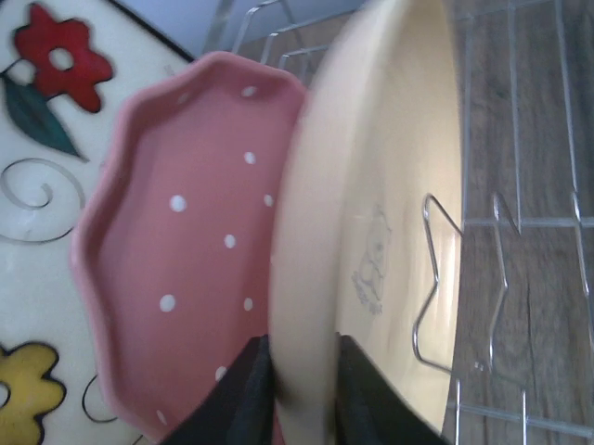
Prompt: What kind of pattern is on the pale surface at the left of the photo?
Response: It has red and yellow flowers with curling lines on a pale background.

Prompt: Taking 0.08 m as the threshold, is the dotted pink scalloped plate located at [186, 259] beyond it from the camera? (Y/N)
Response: Y

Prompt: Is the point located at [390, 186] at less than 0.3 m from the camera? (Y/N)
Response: Y

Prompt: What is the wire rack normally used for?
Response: Holding dishes while they dry.

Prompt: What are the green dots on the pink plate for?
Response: The dots are white, not green, and look decorative.

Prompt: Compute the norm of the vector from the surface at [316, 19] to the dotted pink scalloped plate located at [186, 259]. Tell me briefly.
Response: Around 0.38 m, point to point.

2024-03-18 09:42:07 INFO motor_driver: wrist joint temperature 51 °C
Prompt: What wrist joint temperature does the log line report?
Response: The log line reports a wrist joint temperature of 51 °C.

